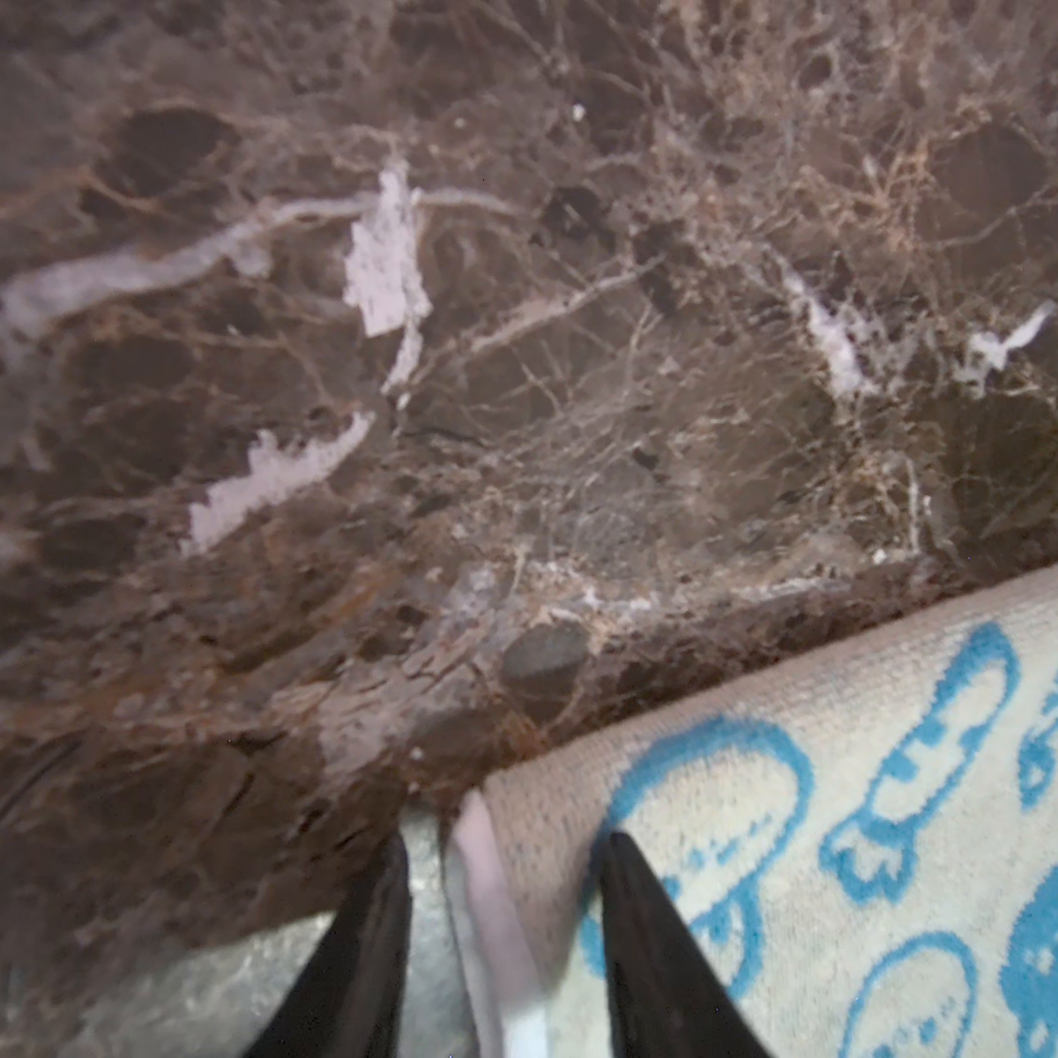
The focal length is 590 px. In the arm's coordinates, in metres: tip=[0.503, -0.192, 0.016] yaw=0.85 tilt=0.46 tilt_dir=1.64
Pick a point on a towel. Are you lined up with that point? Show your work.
Towel: pixel (950, 824)
Where the gripper would land: (495, 868)
Error right in the picture: about 0.110 m
Error up in the picture: about -0.018 m (as if seen from straight overhead; perspective puts the point's pixel above the landing spot)
Picture right, in the arm's axes = (cos(yaw), sin(yaw)) = (cos(0.85), sin(0.85)) = (0.660, 0.751)
Picture up, in the arm's axes = (-sin(yaw), cos(yaw)) = (-0.751, 0.660)
Move = error right * picture right + error up * picture up = 0.110 * (0.660, 0.751) + (-0.018) * (-0.751, 0.660) = (0.086, 0.071) m
New position = tip + move = (0.503, -0.192) + (0.086, 0.071) = (0.589, -0.121) m
Length of the move = sqrt(0.086^2 + 0.071^2) = 0.112 m
Lined up (within 0.02 m)? 0.112 >= 0.02, so no
